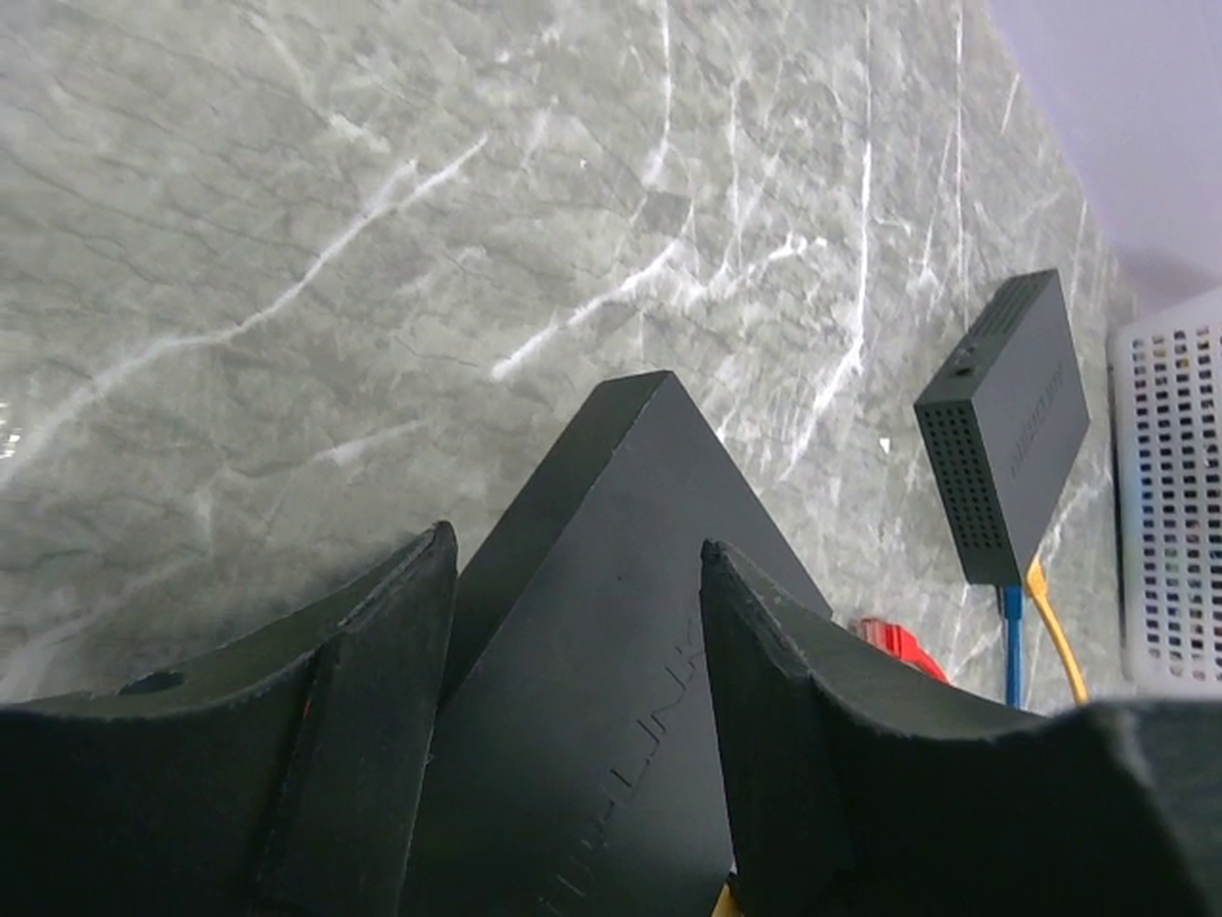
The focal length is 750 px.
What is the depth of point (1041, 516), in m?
0.37
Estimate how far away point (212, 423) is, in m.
0.13
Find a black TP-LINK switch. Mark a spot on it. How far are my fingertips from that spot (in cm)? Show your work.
Where the fingertips would meet: at (578, 552), depth ≈ 14.9 cm
Black TP-LINK switch: at (1003, 421), depth ≈ 33.9 cm
Forward = object depth - fingertip depth = 33.9 - 14.9 = 19.0 cm
Right of the fingertips ≈ 18.6 cm
Down from the fingertips ≈ -3.7 cm
Total distance = √(forward² + right² + down²) = √(19.0² + 18.6² + (-3.7)²) = 26.8 cm
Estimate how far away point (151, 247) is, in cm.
12.8
